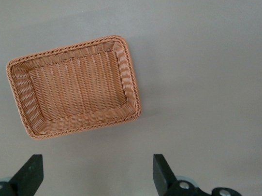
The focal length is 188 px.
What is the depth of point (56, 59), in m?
0.546
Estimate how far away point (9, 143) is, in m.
0.618
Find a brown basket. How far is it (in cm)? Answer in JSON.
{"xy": [131, 80], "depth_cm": 52.1}
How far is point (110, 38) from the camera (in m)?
0.501
